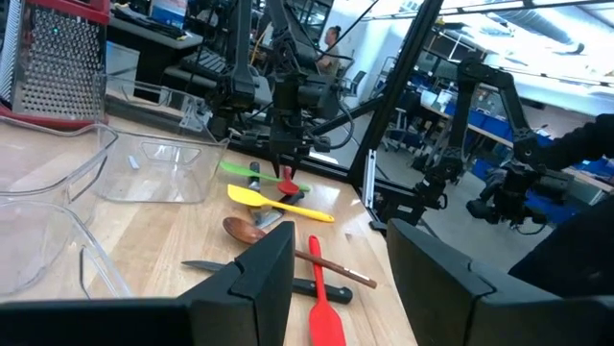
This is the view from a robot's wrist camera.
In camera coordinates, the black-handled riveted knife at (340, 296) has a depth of 38.7 centimeters.
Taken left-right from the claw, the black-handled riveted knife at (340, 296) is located 2.7 centimeters to the right.
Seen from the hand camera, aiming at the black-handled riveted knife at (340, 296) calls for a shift down.
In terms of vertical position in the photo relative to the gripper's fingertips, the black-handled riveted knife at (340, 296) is further down.
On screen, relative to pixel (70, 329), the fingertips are higher.
